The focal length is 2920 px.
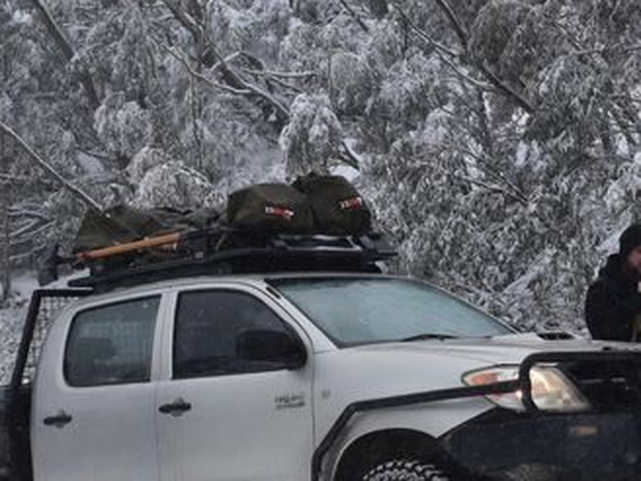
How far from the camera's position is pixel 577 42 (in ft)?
79.6

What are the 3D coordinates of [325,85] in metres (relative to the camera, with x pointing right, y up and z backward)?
(0.05, 1.54, -28.94)

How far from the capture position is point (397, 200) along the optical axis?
26016mm

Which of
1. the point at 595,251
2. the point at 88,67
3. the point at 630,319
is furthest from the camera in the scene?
the point at 88,67

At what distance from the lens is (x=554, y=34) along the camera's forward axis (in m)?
24.2

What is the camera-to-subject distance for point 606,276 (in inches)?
594

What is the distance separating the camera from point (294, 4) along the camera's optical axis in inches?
1565

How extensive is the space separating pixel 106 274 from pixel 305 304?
1941 millimetres

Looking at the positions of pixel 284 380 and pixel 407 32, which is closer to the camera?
pixel 284 380

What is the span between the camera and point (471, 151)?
2603 centimetres

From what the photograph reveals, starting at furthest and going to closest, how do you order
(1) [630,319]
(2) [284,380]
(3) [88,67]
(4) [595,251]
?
(3) [88,67], (4) [595,251], (1) [630,319], (2) [284,380]

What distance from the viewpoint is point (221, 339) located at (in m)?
13.2

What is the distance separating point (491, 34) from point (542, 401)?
13625 mm

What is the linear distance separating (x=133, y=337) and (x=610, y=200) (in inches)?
332

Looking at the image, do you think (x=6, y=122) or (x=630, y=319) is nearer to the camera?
(x=630, y=319)

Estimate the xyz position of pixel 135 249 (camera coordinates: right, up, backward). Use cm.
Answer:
(-90, -4, -1432)

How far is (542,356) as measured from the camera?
11062 mm

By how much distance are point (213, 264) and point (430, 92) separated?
13.7 meters

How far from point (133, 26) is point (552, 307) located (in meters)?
10.3

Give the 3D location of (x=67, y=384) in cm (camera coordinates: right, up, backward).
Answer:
(-124, -71, -1436)

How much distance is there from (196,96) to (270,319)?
18.8 metres

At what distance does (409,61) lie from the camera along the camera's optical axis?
28.0 m
